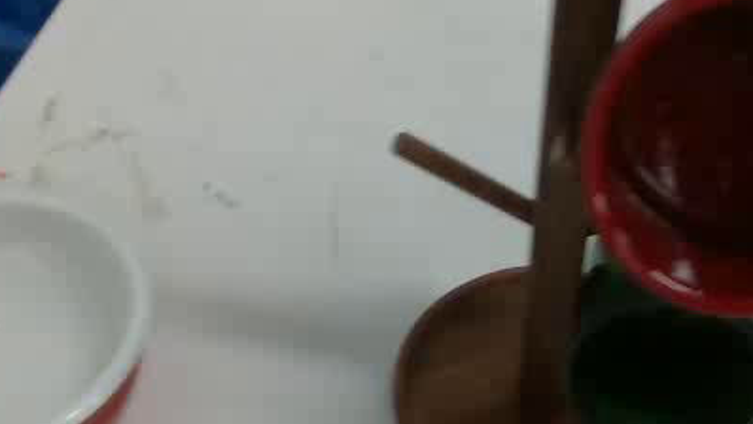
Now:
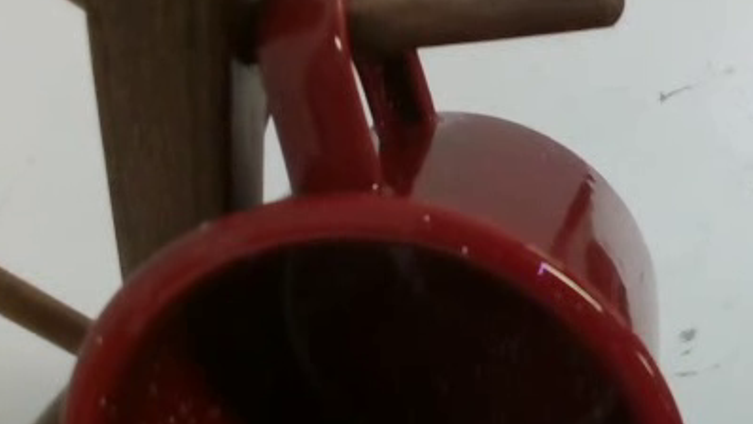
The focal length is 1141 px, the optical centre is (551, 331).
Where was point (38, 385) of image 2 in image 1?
[397, 304]
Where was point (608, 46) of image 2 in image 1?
hidden
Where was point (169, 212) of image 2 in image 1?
[584, 58]
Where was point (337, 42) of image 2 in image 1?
out of view
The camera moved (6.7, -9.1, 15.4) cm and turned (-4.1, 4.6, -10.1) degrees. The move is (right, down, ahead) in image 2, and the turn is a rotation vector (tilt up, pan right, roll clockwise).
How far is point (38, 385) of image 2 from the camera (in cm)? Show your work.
Same point in image 1: (397, 304)
Lens distortion: small
With the camera's turn undone = (397, 304) rotated by (4.1, -4.6, 10.1) degrees = (316, 186)
Parallax in x = 316 - 38 = 278 px
Pixels from centre = 316 - 551 = -235 px
Depth = (focal length * move right - pixels from centre * move ahead) / parallax = (1141 * 6.7 - (-235) * 15.4) / 278 = (7644.7 - (-3619)) / 278 = 11263.7 / 278 = 40.5 cm
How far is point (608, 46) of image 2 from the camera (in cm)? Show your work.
Same point in image 1: hidden, so can't triangulate
Depth by eye: about 57.3 cm
